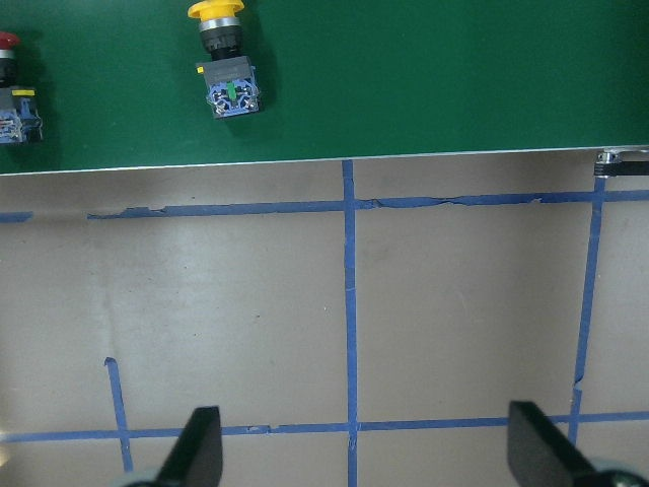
**Question:** Does the spot at (80, 275) appear deeper in the image than the spot at (47, 161)? Reply YES or NO.
**Answer:** YES

**Question:** The spot at (584, 365) and the spot at (548, 226): distance, in millimeters? A rough figure will do. Don't use digits.
**Answer:** One hundred fifty-eight millimetres

**Question:** Find the distance between the spot at (521, 197) and the camera. Give it in millimeters. A rough figure will do. Don't use digits.
**Answer:** Four hundred fifty millimetres

